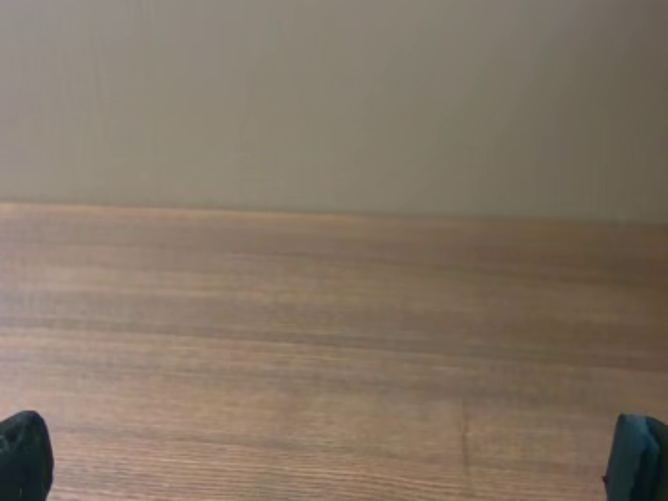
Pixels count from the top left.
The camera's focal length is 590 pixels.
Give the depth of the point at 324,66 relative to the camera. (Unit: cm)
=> 56.9
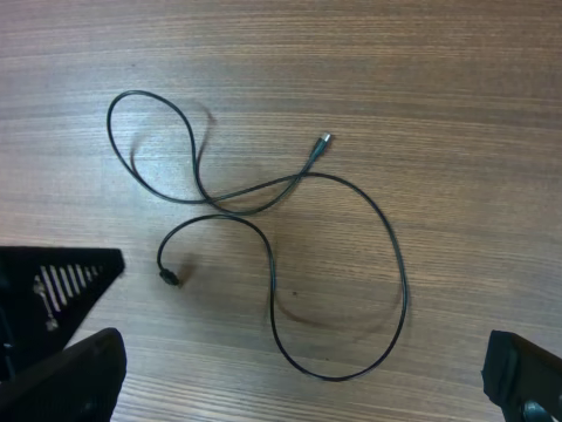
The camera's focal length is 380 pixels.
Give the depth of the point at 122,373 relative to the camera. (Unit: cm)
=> 9.8
